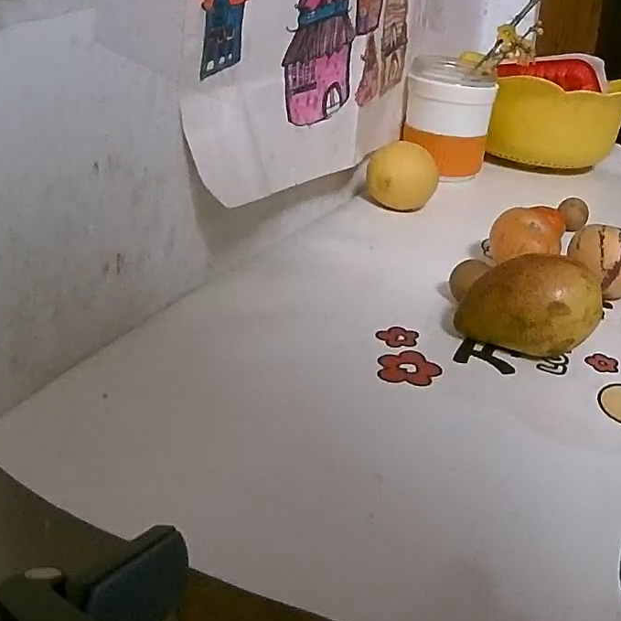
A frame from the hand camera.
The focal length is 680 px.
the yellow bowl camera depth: 63.6 centimeters
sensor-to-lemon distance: 50.7 centimeters
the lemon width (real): 5.7 centimeters
